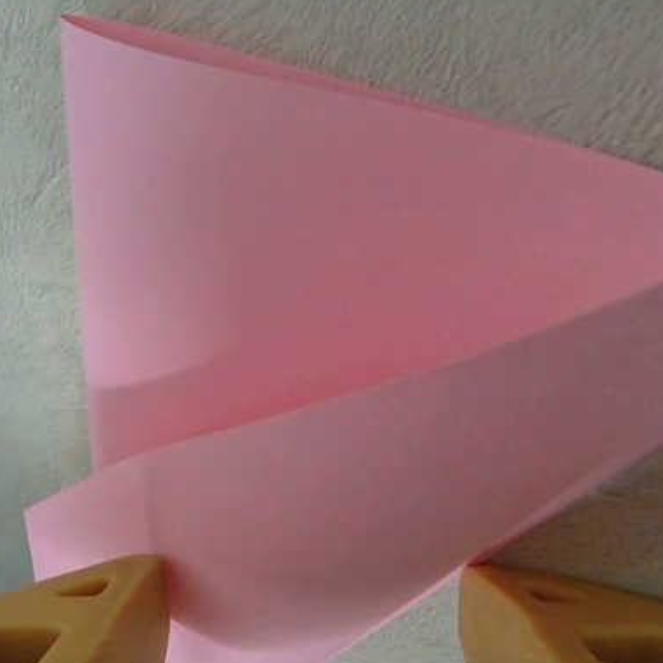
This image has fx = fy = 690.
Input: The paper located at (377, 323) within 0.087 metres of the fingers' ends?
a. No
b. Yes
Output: b. Yes
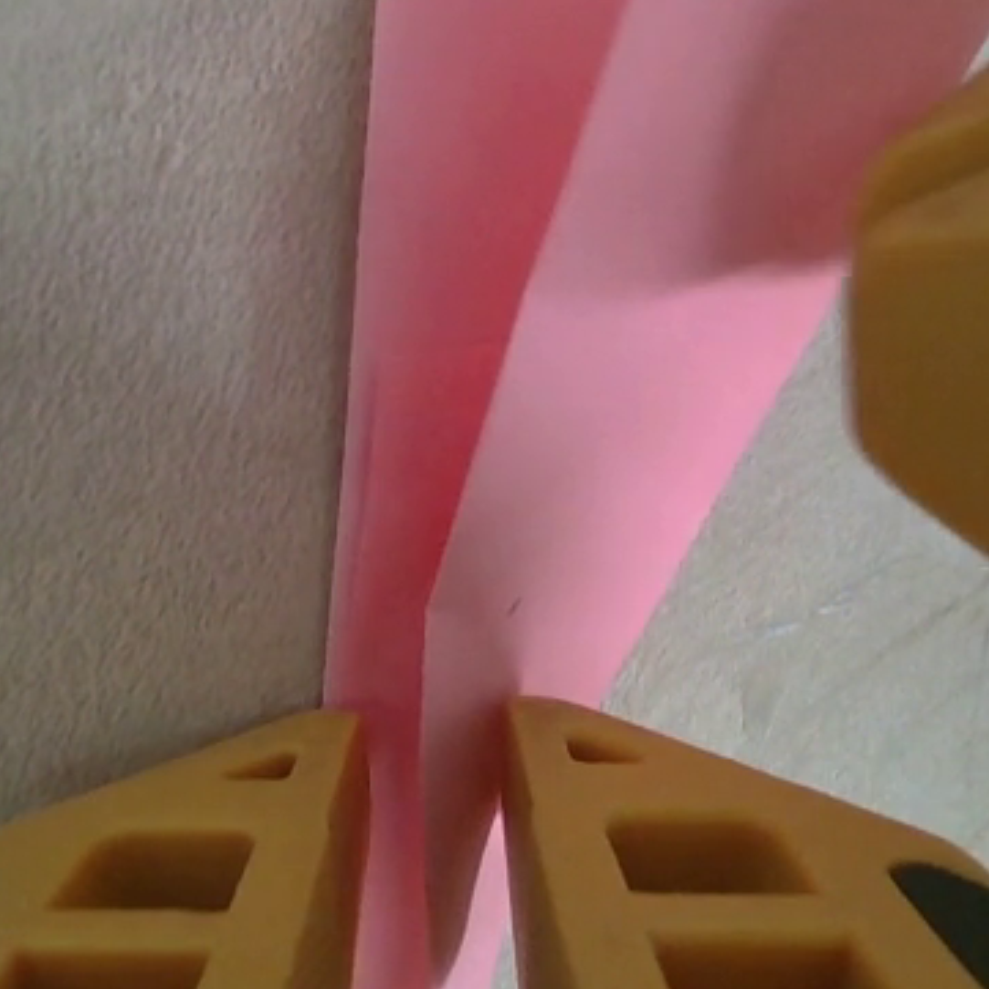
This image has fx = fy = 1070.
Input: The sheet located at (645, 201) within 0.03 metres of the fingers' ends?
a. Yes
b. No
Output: b. No
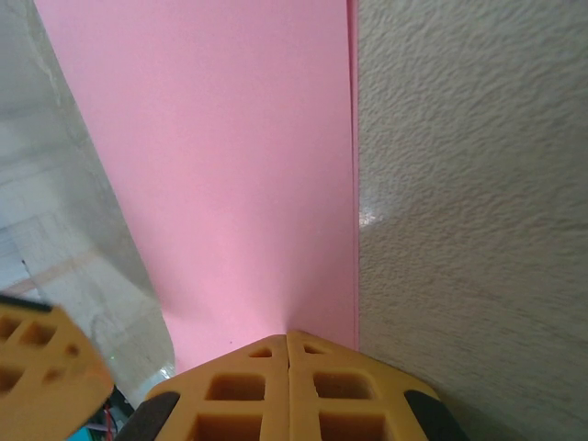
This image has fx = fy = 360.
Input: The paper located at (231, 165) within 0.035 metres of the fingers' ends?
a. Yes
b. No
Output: b. No
